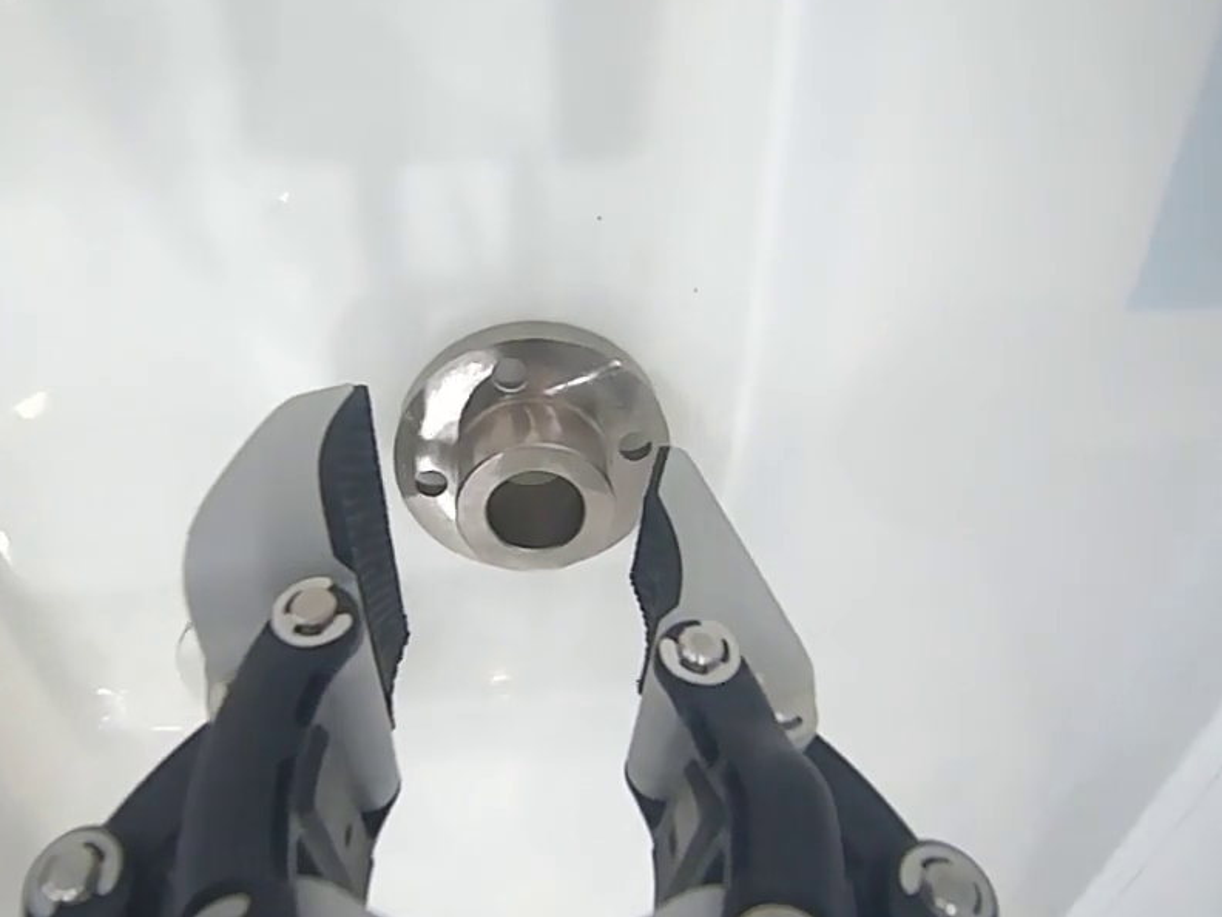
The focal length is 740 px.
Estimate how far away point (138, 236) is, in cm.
13.1
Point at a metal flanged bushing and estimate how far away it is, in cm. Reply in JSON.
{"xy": [526, 440], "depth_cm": 13.0}
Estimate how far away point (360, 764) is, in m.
0.088
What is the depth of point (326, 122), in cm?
12.2
